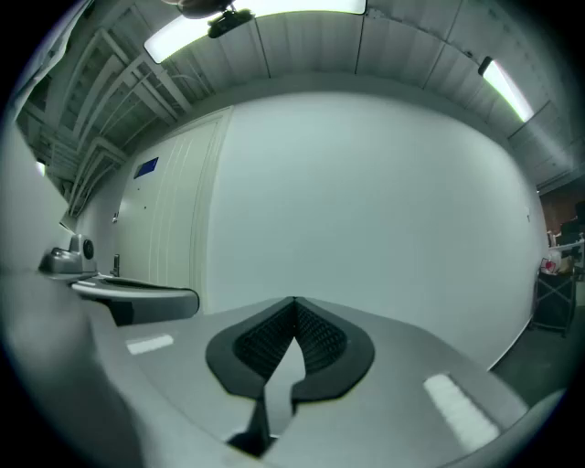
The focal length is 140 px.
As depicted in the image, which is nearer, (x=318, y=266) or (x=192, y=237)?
(x=318, y=266)

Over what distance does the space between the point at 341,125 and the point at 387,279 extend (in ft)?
2.209

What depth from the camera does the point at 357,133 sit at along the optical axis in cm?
51.7

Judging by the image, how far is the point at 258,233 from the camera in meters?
0.471

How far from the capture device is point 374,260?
409 mm

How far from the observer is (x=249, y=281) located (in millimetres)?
440

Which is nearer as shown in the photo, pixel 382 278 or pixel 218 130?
pixel 382 278

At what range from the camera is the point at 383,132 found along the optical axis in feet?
1.674

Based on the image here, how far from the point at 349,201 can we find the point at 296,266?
0.286 metres

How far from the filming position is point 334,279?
41.1cm

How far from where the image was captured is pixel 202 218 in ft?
1.680

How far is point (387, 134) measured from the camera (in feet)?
1.659

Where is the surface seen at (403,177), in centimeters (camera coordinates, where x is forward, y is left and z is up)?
(45.6, -44.3, 21.8)

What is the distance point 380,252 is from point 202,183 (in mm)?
787

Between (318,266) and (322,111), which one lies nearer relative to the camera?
(318,266)

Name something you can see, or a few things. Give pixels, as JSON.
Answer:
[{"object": "small blue sign", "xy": [147, 168]}]

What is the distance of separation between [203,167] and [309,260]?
0.659m

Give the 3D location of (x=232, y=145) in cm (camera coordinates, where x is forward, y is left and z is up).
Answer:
(57.3, 30.1, 41.5)
